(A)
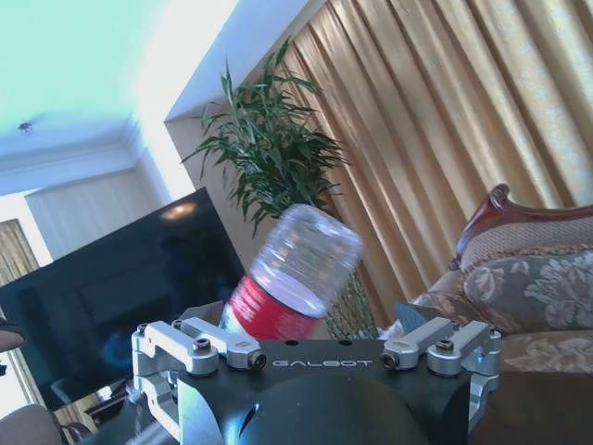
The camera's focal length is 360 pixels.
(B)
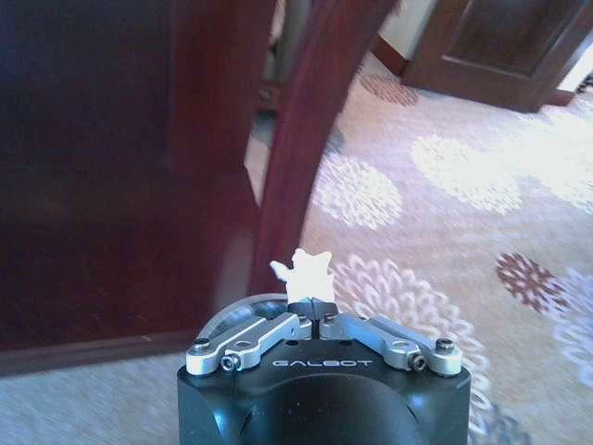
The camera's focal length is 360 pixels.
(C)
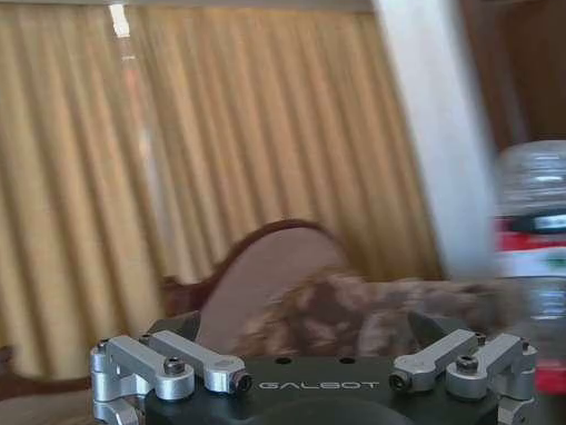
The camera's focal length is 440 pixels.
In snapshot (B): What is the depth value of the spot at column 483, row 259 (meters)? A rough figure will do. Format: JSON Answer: {"estimate_m": 1.0}
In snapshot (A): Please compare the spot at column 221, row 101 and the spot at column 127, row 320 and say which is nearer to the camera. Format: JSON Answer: {"estimate": "spot at column 127, row 320"}
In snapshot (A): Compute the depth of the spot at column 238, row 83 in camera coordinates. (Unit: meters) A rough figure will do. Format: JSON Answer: {"estimate_m": 2.8}
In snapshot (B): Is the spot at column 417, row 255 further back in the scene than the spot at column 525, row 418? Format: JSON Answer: {"estimate": true}
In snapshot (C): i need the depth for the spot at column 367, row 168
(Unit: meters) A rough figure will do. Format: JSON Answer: {"estimate_m": 2.8}
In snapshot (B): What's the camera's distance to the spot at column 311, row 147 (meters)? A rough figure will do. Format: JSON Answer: {"estimate_m": 0.5}
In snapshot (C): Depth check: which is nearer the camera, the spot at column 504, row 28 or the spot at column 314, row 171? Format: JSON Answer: {"estimate": "spot at column 504, row 28"}
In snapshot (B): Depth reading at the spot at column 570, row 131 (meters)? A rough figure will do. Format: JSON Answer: {"estimate_m": 2.0}
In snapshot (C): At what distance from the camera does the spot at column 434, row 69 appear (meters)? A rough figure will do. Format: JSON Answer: {"estimate_m": 2.3}
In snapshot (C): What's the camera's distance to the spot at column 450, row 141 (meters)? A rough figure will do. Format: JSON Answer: {"estimate_m": 2.3}
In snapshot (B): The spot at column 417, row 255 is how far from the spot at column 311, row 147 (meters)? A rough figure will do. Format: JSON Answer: {"estimate_m": 0.6}
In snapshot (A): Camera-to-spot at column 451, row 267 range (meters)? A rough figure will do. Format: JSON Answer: {"estimate_m": 1.7}
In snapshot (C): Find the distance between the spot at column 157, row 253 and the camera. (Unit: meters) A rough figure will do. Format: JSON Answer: {"estimate_m": 2.1}
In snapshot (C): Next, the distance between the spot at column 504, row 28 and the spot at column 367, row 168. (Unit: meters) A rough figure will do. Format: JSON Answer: {"estimate_m": 1.1}
